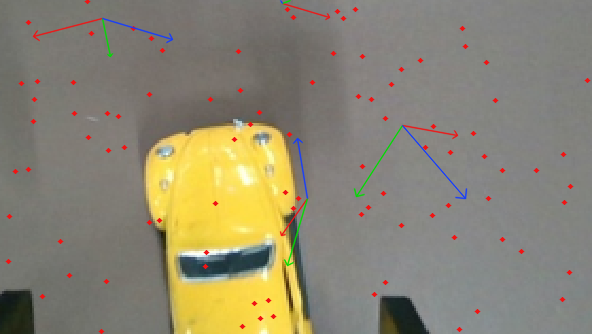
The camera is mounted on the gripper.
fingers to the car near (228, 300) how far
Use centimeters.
0.6 cm

